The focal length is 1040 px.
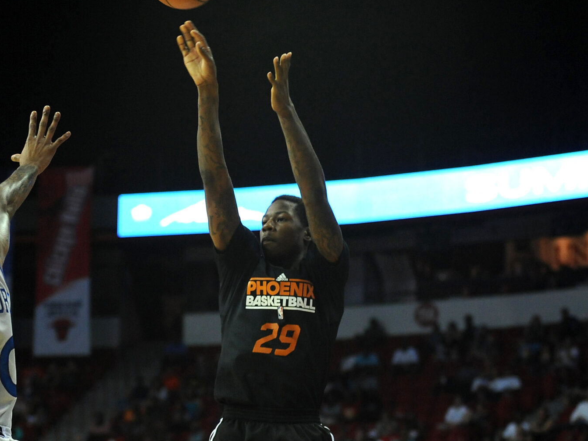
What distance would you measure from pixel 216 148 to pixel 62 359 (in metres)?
23.2

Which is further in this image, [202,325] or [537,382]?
[202,325]

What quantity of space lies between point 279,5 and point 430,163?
4558 millimetres

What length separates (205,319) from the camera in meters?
26.3

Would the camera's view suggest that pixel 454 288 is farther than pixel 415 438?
Yes

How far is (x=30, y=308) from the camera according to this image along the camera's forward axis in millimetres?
27697

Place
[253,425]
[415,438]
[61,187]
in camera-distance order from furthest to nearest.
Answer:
1. [61,187]
2. [415,438]
3. [253,425]

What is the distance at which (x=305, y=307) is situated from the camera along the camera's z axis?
166 inches

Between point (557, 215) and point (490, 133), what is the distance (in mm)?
2467

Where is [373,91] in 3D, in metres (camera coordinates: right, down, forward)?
(1.85, -2.99, 24.58)

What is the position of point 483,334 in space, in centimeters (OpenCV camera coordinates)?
(410, 247, 2272)

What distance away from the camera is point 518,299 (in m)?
24.0

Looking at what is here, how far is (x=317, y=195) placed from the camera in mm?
4155

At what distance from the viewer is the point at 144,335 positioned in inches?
1140

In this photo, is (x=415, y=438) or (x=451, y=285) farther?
(x=451, y=285)

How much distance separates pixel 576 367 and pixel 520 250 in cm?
538

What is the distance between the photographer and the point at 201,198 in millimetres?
22591

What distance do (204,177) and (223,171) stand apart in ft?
0.27

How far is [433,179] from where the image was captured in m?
21.5

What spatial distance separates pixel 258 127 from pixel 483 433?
9.85m

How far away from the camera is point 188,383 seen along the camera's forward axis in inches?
941

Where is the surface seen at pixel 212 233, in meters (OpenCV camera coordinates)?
(-0.35, 0.06, 4.37)

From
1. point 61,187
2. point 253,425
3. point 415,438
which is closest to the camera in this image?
point 253,425
